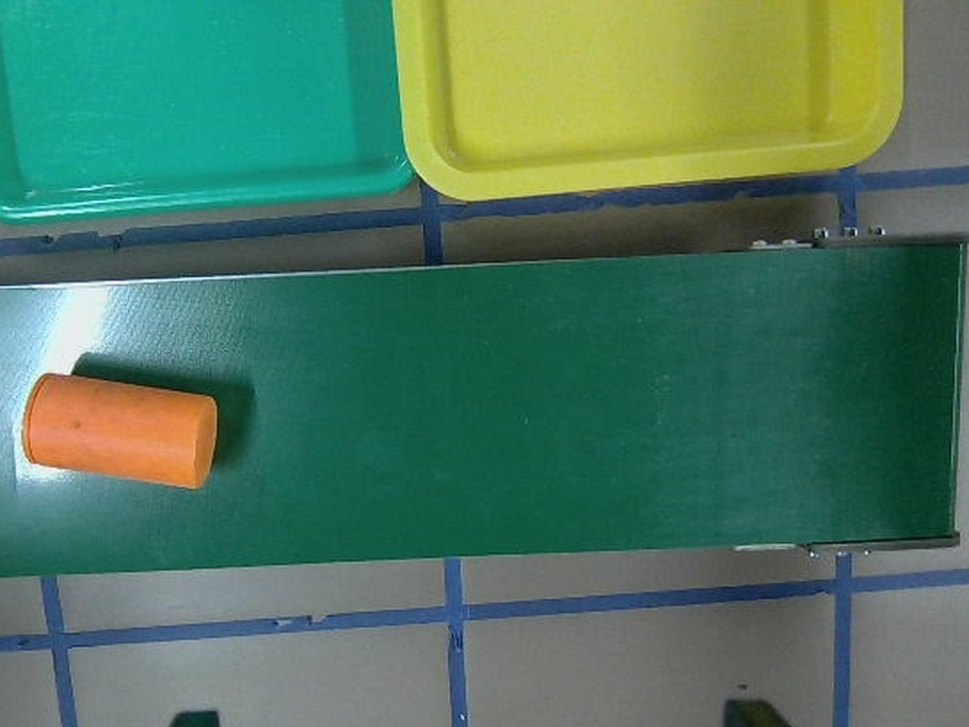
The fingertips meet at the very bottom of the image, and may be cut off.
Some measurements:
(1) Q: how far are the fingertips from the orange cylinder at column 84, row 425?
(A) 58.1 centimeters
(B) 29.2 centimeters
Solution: B
